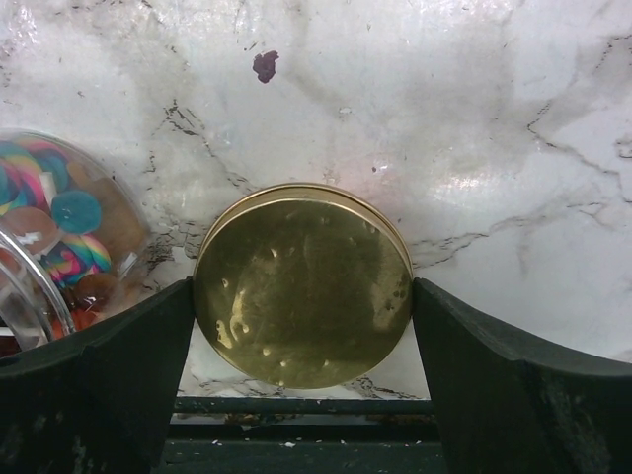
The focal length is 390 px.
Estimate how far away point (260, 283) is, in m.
0.137
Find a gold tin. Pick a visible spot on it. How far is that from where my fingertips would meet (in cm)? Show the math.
Where the fingertips would meet: pixel (303, 290), depth ≈ 14.9 cm
Gold tin: pixel (303, 274), depth ≈ 13.6 cm
Ahead = object depth - fingertip depth = 13.6 - 14.9 = -1.3 cm
Right of the fingertips ≈ 0.0 cm
Down from the fingertips ≈ -0.8 cm
Total distance = √(ahead² + right² + down²) = √((-1.3)² + 0.0² + (-0.8)²) = 1.5 cm
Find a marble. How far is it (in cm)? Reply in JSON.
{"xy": [470, 116], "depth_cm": 12.7}
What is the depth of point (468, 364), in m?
0.093
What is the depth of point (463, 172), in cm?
13.5
